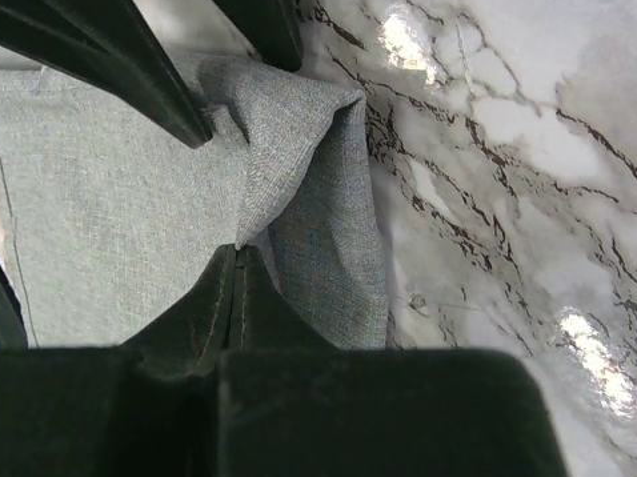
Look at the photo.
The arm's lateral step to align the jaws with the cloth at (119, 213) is 0.060 m to the left.
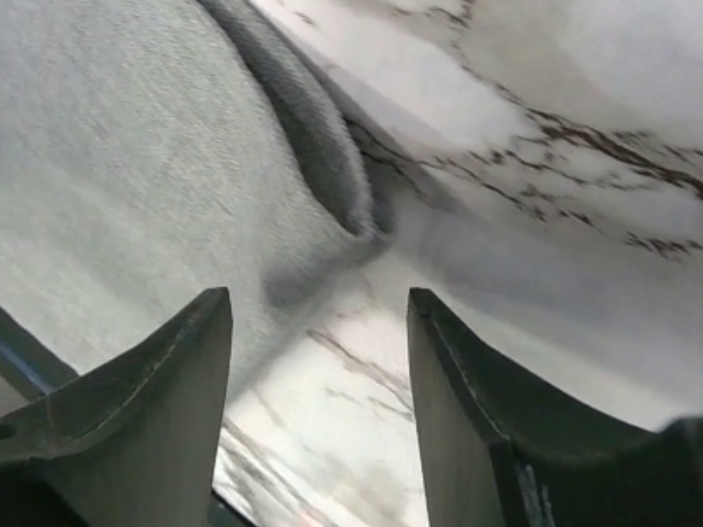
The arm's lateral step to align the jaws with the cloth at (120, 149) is 0.060 m to the left.
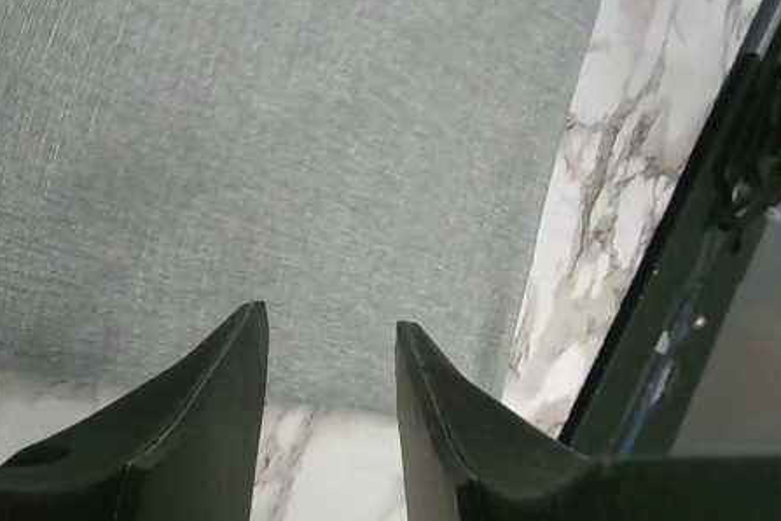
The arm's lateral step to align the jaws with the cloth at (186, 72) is 0.043 m to the left.
